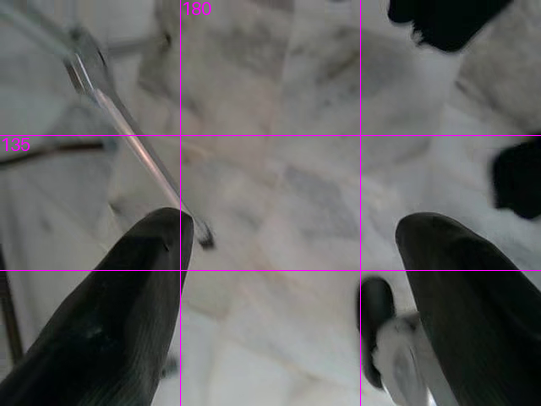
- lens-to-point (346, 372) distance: 614 mm
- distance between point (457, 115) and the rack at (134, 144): 575 mm
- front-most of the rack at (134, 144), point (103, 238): The rack at (134, 144)
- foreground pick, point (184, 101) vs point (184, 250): Point (184, 250)
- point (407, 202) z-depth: 639 mm
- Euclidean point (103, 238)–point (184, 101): 325 mm
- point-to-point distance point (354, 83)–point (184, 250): 656 mm
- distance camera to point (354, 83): 673 mm
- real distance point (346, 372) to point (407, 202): 328 mm
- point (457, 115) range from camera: 650 mm
